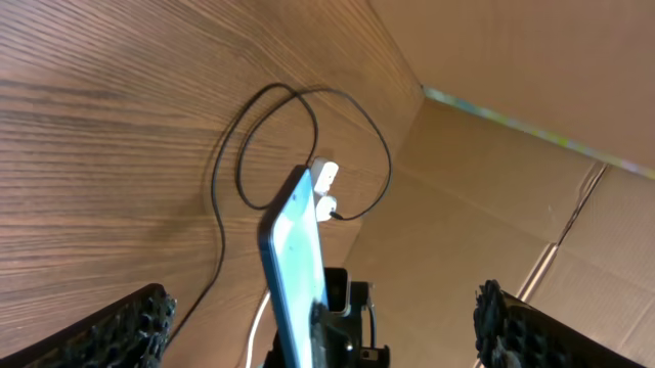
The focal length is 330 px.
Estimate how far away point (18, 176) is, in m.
0.254
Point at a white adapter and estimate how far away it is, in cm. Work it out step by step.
Position in the image: (323, 170)
Opposite edges: (324, 158), (324, 220)
Apparent size = 220 - 158 = 62 px
Actual size ≈ 11.1 cm
Distance from the camera = focal length * actual size / apparent size = 330 * 11.1 / 62 = 59.1 cm
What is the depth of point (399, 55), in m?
0.691
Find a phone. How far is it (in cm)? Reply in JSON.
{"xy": [288, 231], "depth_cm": 17.1}
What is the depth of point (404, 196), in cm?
94.0
